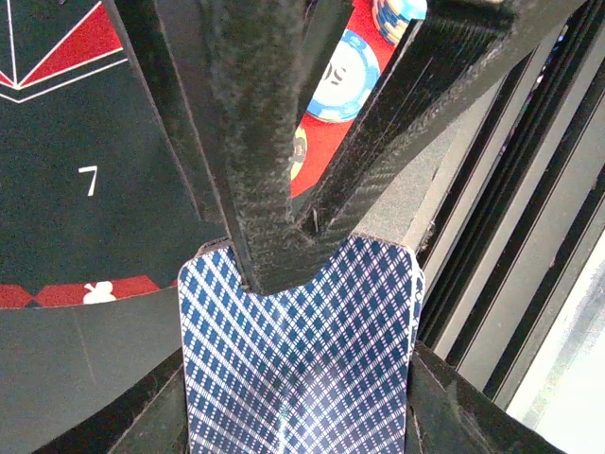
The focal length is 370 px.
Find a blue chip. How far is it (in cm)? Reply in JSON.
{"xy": [352, 75], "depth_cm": 16.4}
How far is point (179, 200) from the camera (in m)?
0.174
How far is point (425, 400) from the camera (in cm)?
7.0
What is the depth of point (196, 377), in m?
0.077
